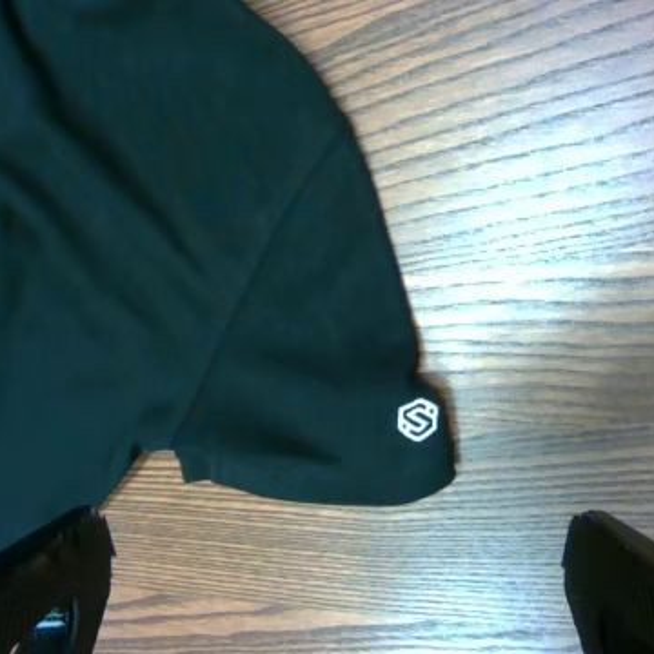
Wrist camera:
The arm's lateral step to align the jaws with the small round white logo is 4 centimetres to the right.
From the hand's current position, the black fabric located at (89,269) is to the left.
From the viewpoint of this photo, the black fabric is 34 centimetres away.
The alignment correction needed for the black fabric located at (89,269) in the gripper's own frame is 14 centimetres to the left and 4 centimetres down.
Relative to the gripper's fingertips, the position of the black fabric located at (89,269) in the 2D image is higher.
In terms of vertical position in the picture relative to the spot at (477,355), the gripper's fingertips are further down.
